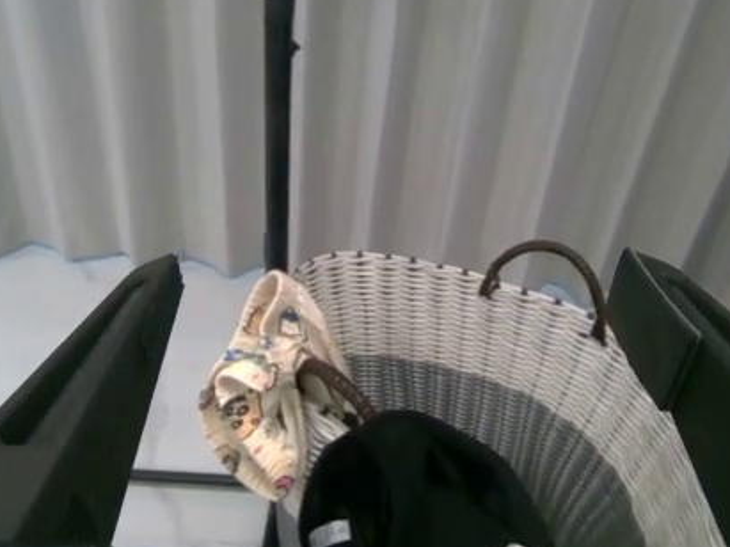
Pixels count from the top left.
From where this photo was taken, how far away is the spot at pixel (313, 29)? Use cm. about 117.5 cm
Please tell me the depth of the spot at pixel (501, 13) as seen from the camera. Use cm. about 117.7 cm
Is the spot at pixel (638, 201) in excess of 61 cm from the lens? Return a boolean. true
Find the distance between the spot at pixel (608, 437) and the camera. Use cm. about 61.4 cm
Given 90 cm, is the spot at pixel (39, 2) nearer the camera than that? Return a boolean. false
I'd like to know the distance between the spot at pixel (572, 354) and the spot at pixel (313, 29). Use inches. about 34.0 in
